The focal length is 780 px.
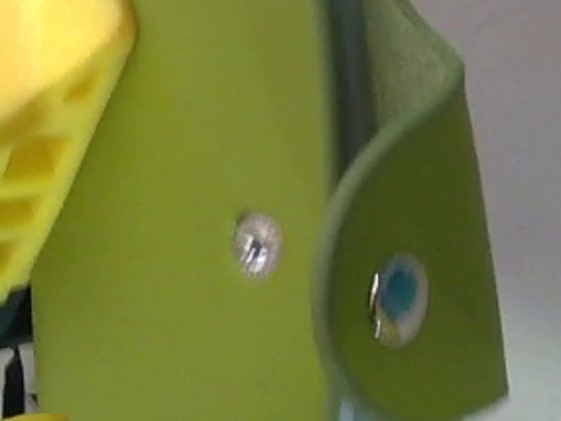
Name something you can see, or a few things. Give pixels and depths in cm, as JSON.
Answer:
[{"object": "card holder", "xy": [189, 355], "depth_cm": 12.0}]

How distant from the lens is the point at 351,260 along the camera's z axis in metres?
0.093

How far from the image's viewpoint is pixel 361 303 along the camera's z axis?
0.094 metres

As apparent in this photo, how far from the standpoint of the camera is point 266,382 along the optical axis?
0.109 m

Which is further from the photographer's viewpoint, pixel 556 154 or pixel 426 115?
pixel 556 154

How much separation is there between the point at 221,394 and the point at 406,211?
4.1cm

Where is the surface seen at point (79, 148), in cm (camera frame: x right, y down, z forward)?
(-3.4, -1.1, 13.2)

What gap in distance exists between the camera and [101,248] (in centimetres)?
13.4

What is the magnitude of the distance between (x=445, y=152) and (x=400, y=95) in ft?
0.033

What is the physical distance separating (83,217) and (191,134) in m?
0.032

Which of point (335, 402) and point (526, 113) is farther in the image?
point (526, 113)

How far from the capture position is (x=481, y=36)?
0.377 m

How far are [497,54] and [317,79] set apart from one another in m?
0.291

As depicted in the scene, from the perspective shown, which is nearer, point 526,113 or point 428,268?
point 428,268

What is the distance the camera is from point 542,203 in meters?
0.330

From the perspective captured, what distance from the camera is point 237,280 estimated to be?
0.366 ft

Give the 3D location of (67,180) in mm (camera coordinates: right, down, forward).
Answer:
(-37, -5, 135)

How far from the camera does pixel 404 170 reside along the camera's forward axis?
0.096 metres
